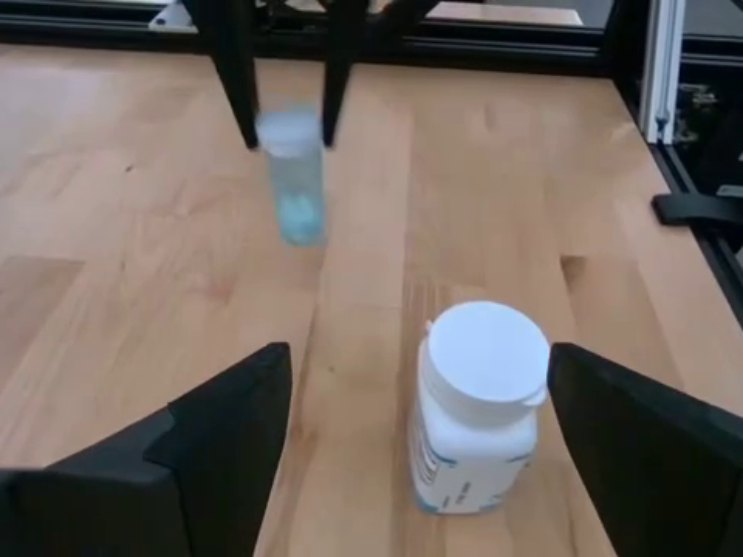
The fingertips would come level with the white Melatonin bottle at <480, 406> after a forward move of 1.2 in.
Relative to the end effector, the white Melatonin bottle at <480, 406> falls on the right.
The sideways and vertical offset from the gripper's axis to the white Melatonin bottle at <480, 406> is 0.9 in right and 1.1 in down.
